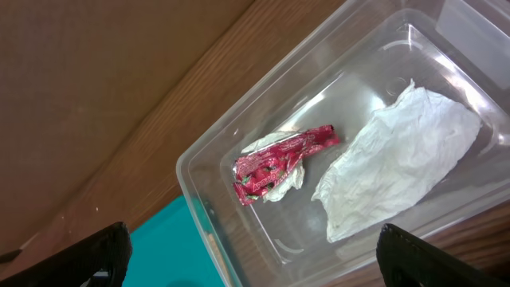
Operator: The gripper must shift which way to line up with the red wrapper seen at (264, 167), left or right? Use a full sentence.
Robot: From the hand's current position, the red wrapper is to the right.
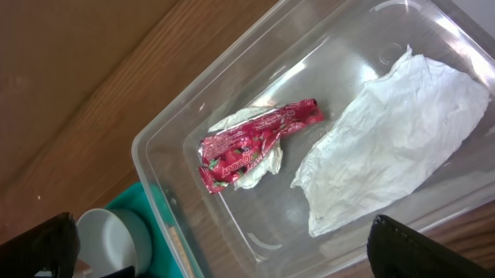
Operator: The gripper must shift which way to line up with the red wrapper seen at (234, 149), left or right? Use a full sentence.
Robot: From the hand's current position, the red wrapper is to the right.
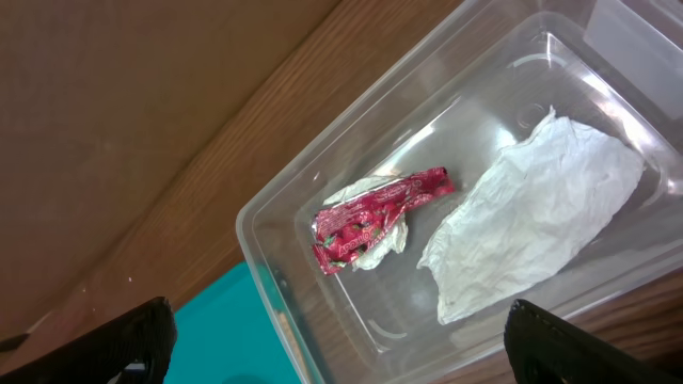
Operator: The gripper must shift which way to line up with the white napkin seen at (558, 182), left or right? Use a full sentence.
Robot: From the hand's current position, the white napkin seen at (558, 182) is to the right.
